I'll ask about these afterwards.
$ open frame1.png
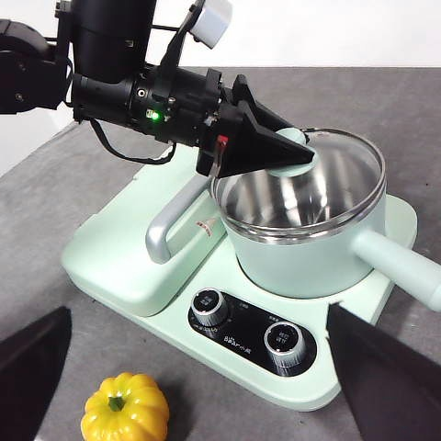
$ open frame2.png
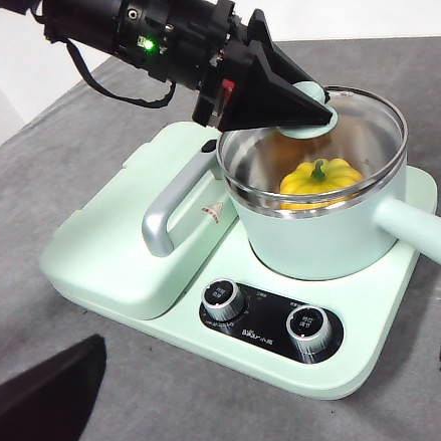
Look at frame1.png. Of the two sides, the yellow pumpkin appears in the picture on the left.
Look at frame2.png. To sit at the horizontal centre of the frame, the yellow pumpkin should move left.
